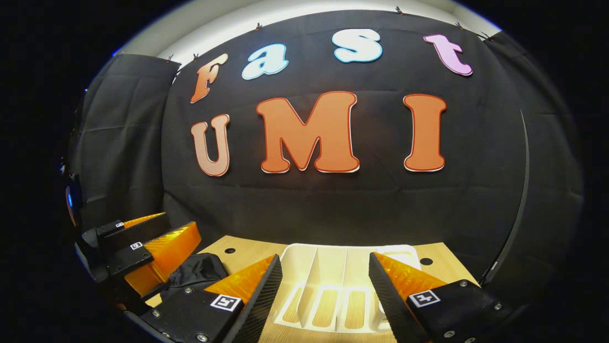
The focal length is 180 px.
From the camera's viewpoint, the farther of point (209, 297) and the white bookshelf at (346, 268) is the white bookshelf at (346, 268).
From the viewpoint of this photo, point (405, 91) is 48.6 centimetres away.
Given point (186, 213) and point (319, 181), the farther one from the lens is point (186, 213).
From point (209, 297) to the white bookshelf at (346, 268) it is 41.8 centimetres.
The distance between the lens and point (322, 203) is 63.9 centimetres.
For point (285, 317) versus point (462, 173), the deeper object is point (462, 173).
